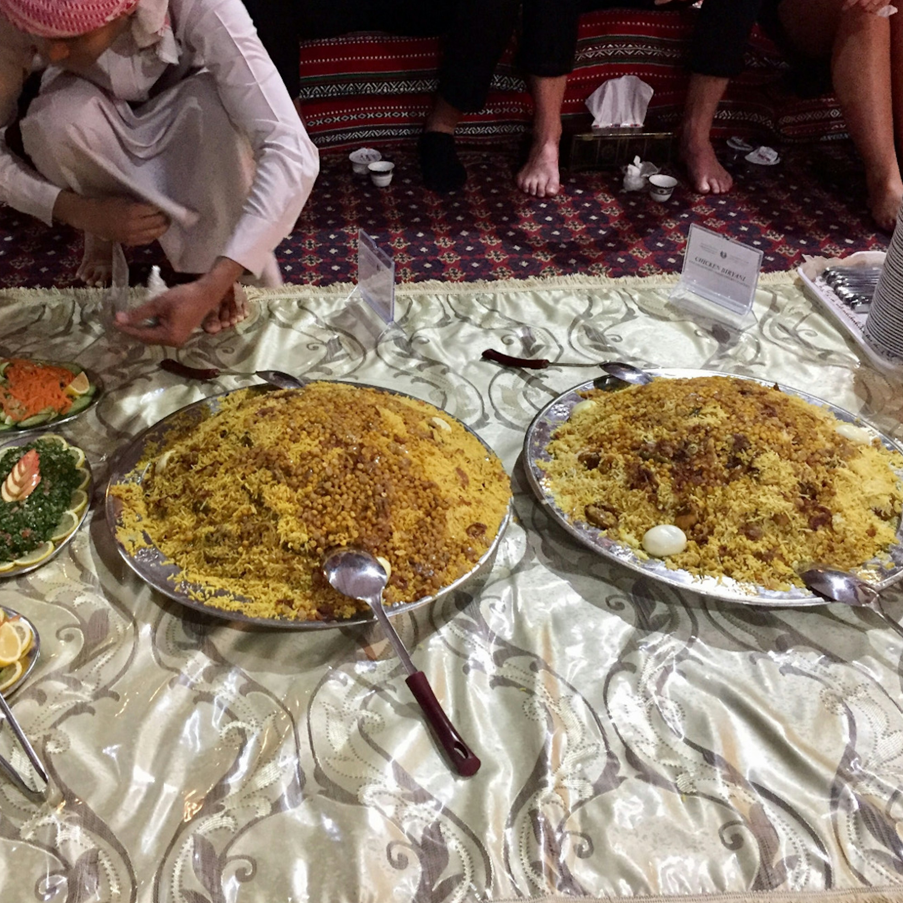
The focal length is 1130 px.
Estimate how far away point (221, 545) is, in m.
1.422
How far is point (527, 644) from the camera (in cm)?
141.2
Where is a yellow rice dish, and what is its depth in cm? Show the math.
Position in the image: (313, 497)
Edges: (124, 509), (507, 485)
Apparent size = √((507 - 124)² + (509 - 485)²) = 384 px
True size ≈ 49.2 cm
Distance from the camera = focal length · true size / apparent size = 1130 · 49.2 / 384 = 144.8 cm
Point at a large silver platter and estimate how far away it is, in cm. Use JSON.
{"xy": [725, 586], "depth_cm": 138.5}
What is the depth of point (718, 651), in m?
1.397
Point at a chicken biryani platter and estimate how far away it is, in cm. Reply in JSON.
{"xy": [728, 484], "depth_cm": 147.7}
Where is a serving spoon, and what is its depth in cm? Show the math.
Position in the image: (370, 590)
Edges: (341, 551), (470, 775)
Apparent size = √((470 - 341)² + (775 - 551)²) = 258 px
True size ≈ 30.7 cm
Distance from the camera = focal length · true size / apparent size = 1130 · 30.7 / 258 = 134.5 cm
